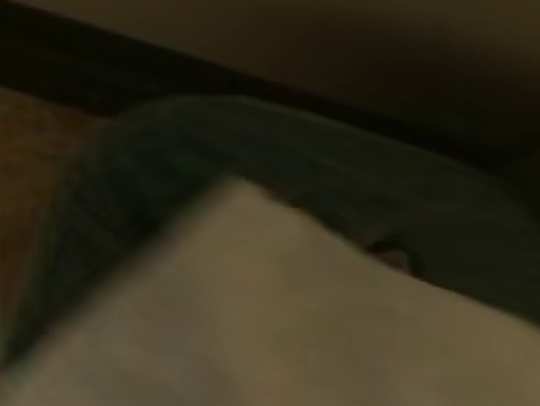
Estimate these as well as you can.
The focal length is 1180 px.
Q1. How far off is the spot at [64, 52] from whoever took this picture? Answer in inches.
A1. I'd estimate 35.5 in.

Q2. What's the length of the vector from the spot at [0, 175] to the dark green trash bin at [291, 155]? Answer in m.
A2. My estimate is 0.432 m.

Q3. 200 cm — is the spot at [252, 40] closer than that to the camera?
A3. yes

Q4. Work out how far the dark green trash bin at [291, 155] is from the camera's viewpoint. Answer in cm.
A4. That's 59.4 cm.

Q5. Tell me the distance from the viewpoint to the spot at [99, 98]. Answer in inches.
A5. 37.0 in.

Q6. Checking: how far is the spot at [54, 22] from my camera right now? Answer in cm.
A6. Looks like 86.8 cm.

